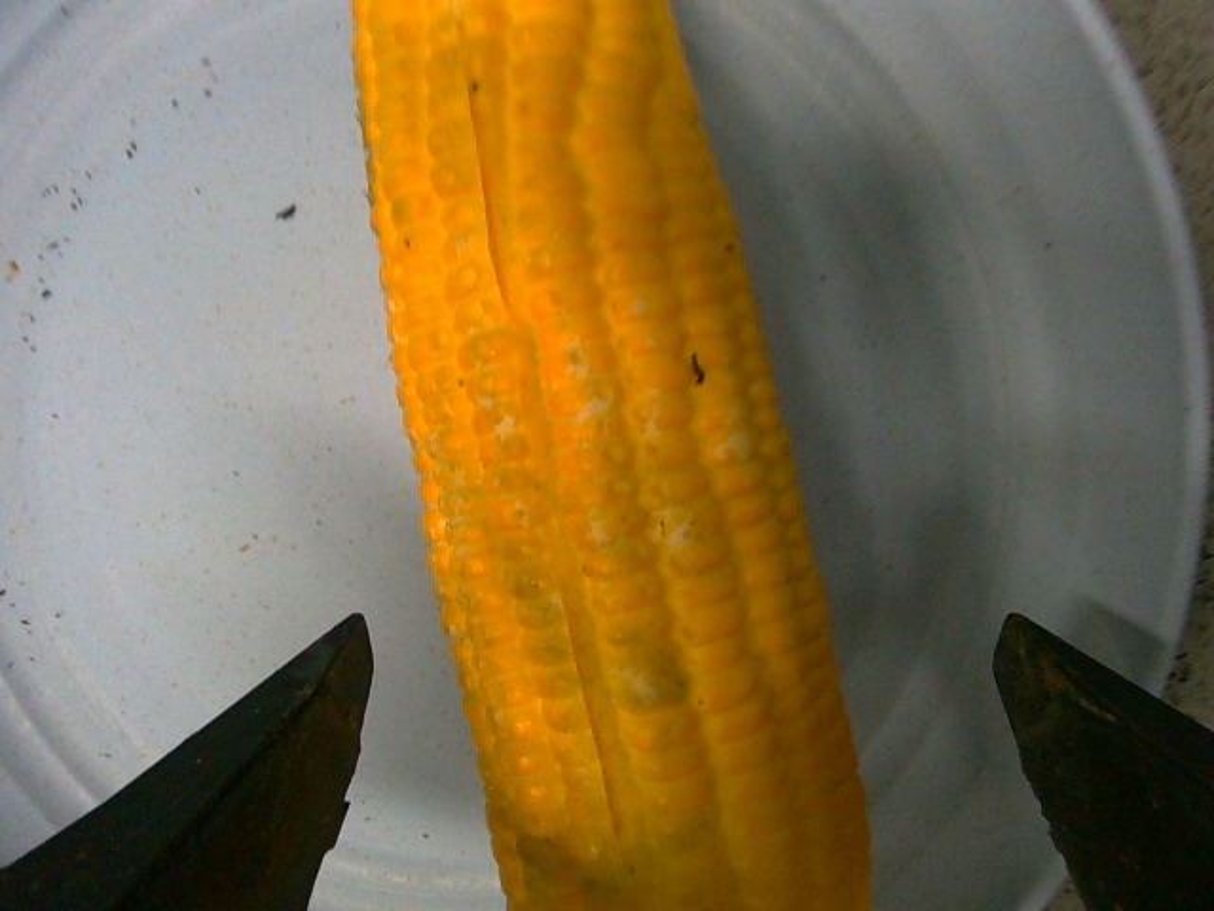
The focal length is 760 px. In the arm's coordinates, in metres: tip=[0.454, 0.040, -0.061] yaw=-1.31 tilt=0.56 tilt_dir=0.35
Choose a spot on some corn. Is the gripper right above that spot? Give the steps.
Corn: pixel (588, 437)
Where the gripper would land: (666, 634)
Gap right in the picture: about -0.009 m
Gap up in the picture: about 0.025 m
Picture right, in the arm's axes = (cos(yaw), sin(yaw)) = (cos(-1.31), sin(-1.31)) = (0.258, -0.966)
Picture up, in the arm's axes = (-sin(yaw), cos(yaw)) = (0.966, 0.258)
Move = gap right * picture right + gap up * picture up = -0.009 * (0.258, -0.966) + 0.025 * (0.966, 0.258) = (0.022, 0.015) m
New position = tip + move = (0.454, 0.040) + (0.022, 0.015) = (0.476, 0.055) m
Distance to move = sqrt(0.022^2 + 0.015^2) = 0.027 m
Lined up (within 0.02 m)? 0.027 >= 0.02, so no
